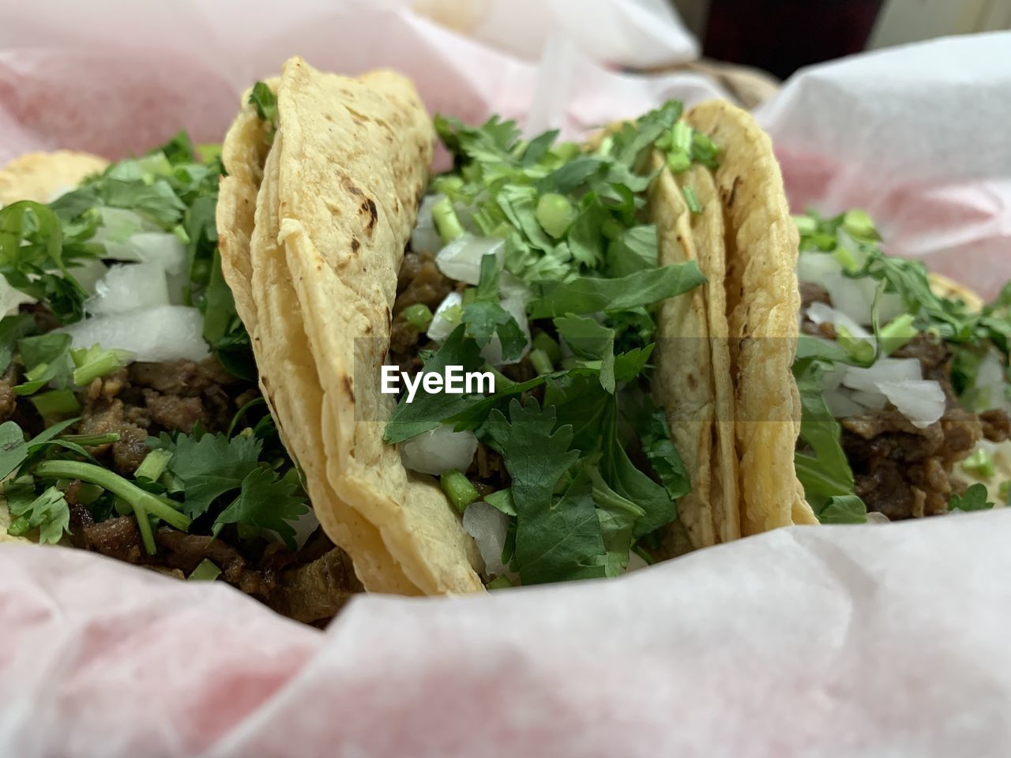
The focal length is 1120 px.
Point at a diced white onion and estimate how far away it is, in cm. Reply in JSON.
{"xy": [145, 334], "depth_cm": 17.3}
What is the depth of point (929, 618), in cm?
12.9
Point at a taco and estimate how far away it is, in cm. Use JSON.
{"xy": [494, 313], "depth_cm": 16.2}
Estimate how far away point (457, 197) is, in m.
0.185
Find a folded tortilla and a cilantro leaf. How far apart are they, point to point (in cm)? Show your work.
Folded tortilla: at (340, 309), depth ≈ 13.9 cm
Cilantro leaf: at (536, 502), depth ≈ 15.4 cm
Gap in the image plane ≈ 3.6 cm
Depth gap = 15.4 - 13.9 = 1.5 cm
Distance = √(gap in the image plane² + depth gap²) = √(3.6² + 1.5²) = 3.9 cm
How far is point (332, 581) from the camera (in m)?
0.159
